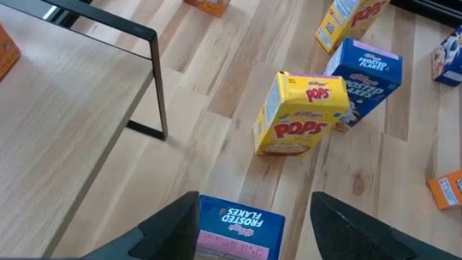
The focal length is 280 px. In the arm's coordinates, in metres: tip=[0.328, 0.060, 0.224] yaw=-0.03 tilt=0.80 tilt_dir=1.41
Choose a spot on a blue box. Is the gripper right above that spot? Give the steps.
Blue box: at (240, 229)
Going straight down, the gripper lands at: (228, 244)
Offset right in the image ≈ 0.010 m
Offset up in the image ≈ 0.011 m
Image right, in the arm's axes = (cos(yaw), sin(yaw)) = (cos(-0.03), sin(-0.03)) = (1.000, -0.030)
Image up, in the arm's axes = (-sin(yaw), cos(yaw)) = (0.030, 1.000)
Move = offset right × image right + offset up × image up = 0.010 × (1.000, -0.030) + 0.011 × (0.030, 1.000) = (0.010, 0.011) m
Goal = tip + move = (0.328, 0.060) + (0.010, 0.011) = (0.338, 0.071) m
Length of the move = √(0.010² + 0.011²) = 0.015 m
Lined up (within 0.02 m)? 0.015 < 0.02, so yes
